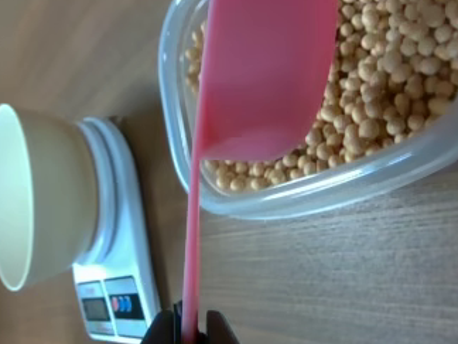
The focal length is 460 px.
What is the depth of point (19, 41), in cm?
74.7
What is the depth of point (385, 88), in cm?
17.2
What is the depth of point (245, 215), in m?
0.20
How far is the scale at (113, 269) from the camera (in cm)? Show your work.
True span ≈ 20.8 cm
Edge pixels: (86, 119), (125, 343)
Span in the image = √((125 − 86)² + (343 − 119)²) = 227 px
Depth = focal length × true span / span in the image = 460 × 20.8 / 227 = 42.1 cm
